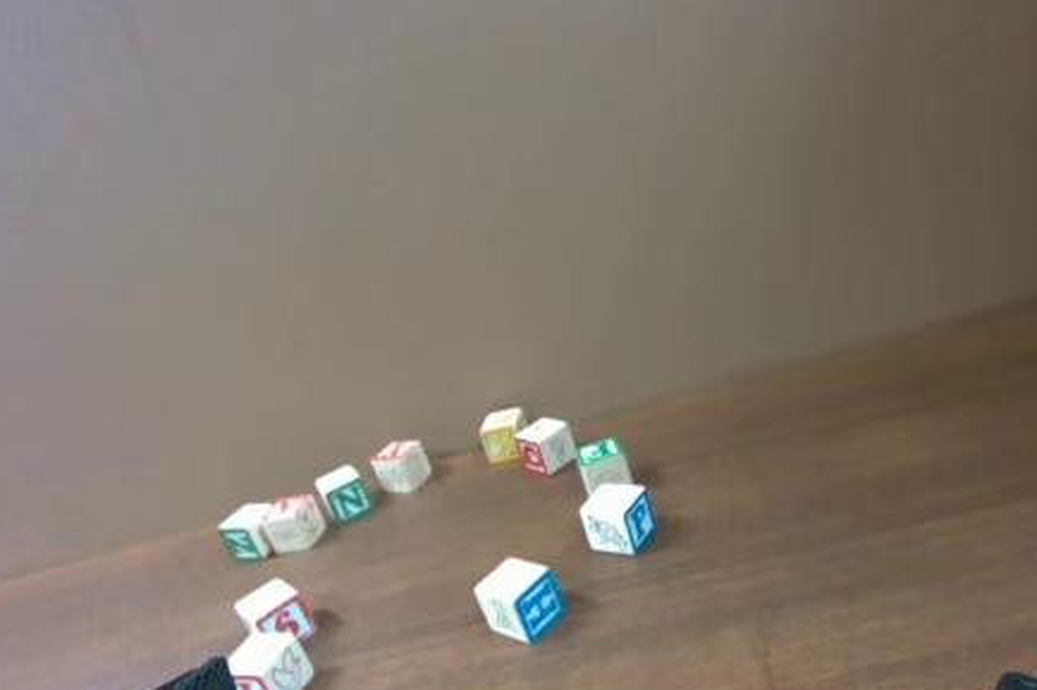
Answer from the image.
how far is it the green-edged block located at (350,507) to the blue-faced cube located at (519,598)
roughly 0.243 m

I need to know which of the green-edged block located at (350,507) and the blue-faced cube located at (519,598) is farther from the camera.
the green-edged block

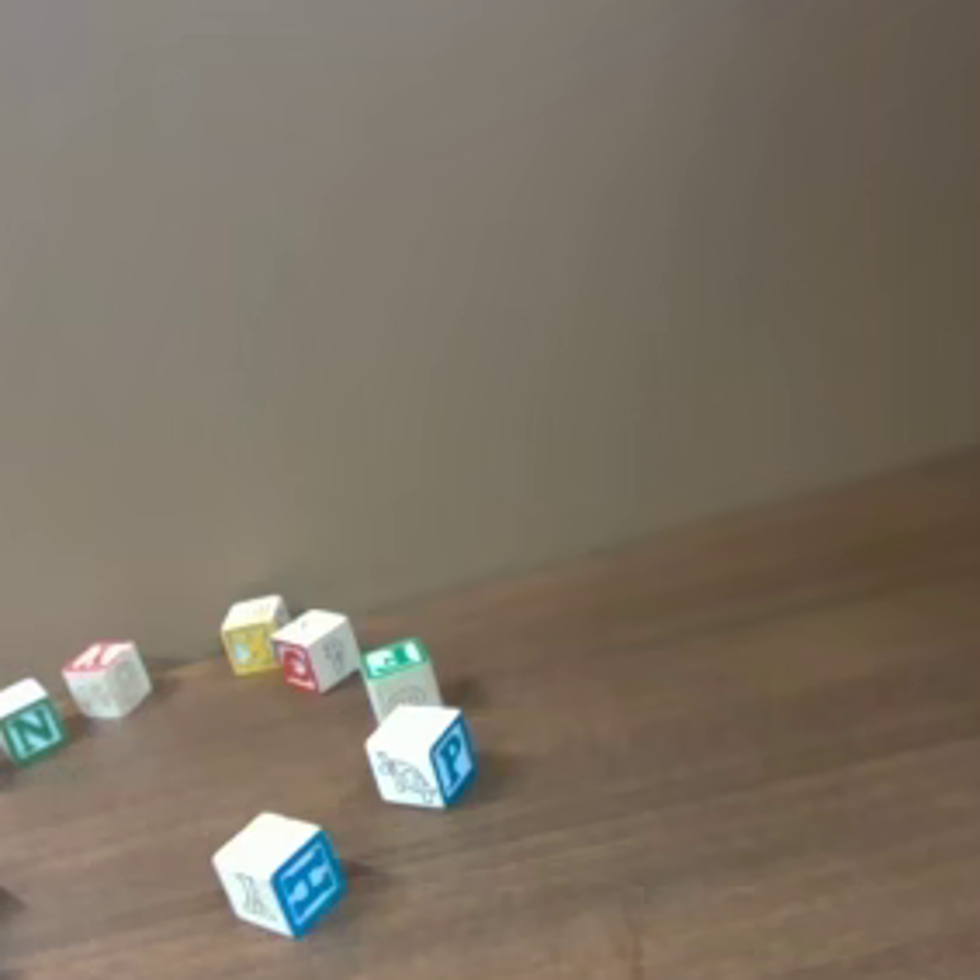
how far is it the green-edged block located at (32,725) to the blue-faced cube located at (278,870)
roughly 0.243 m

I need to know which of the green-edged block located at (32,725) and the blue-faced cube located at (278,870) is farther from the camera.
the green-edged block

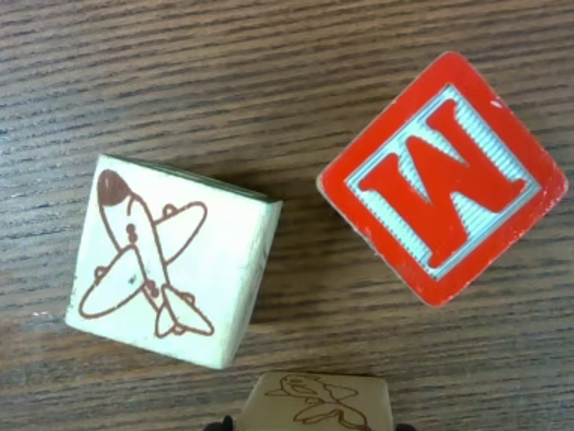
how far is it the wooden block located at (178,227) to the red-edged block located at (445,180)
roughly 0.044 m

